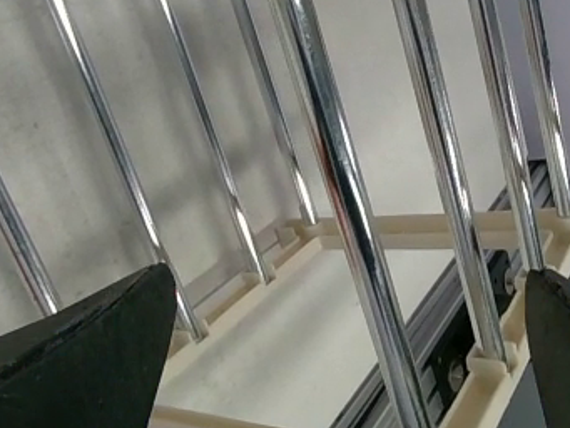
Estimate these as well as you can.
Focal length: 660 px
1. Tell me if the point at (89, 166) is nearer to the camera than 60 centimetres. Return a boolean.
true
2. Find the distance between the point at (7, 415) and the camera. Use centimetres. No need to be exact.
Its depth is about 9 centimetres.
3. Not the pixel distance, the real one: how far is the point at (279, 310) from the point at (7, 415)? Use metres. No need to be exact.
I'd say 0.35 metres.
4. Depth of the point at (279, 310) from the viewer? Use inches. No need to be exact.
Somewhere near 17 inches.
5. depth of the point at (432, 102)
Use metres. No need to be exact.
I'd say 0.18 metres.
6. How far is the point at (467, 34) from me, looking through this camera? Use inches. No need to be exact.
About 27 inches.
